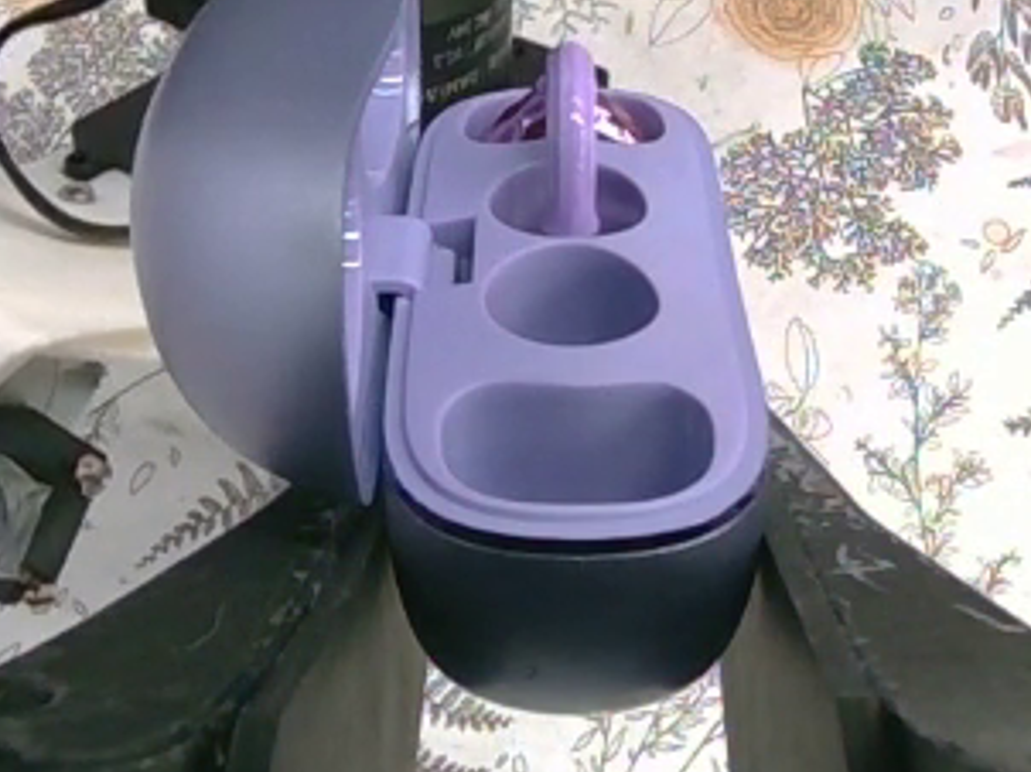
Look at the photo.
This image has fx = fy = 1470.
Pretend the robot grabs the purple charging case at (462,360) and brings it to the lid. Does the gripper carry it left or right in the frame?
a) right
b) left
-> b) left
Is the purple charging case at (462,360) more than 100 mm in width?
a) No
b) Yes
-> a) No
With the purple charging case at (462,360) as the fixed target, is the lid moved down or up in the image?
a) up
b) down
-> b) down
